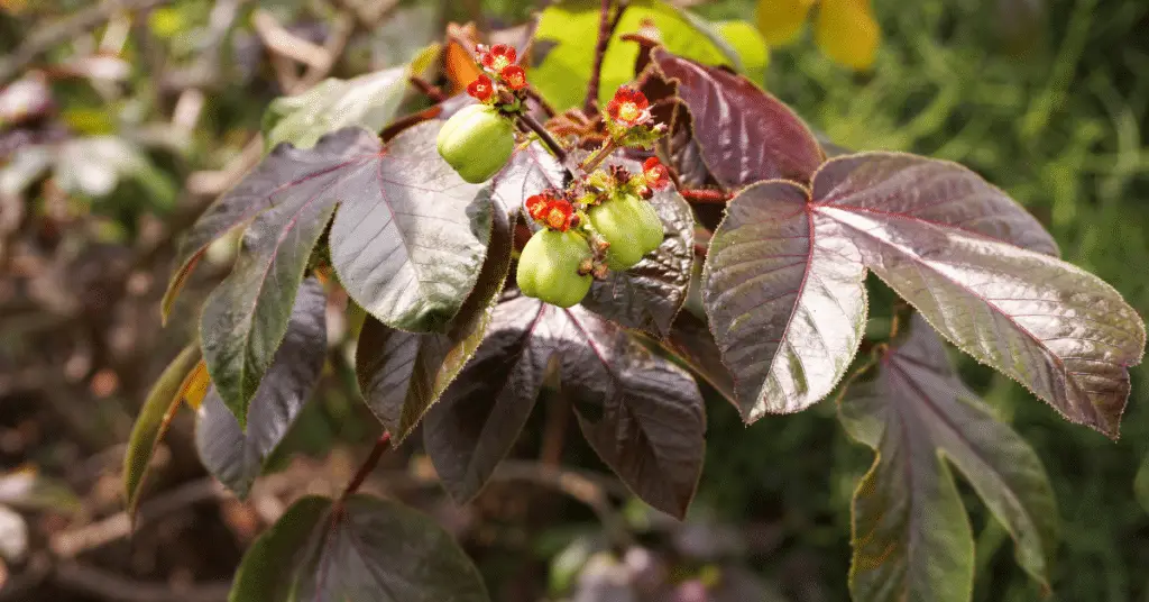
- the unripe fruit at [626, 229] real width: 0.011 meters
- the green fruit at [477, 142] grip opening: 0.011 meters
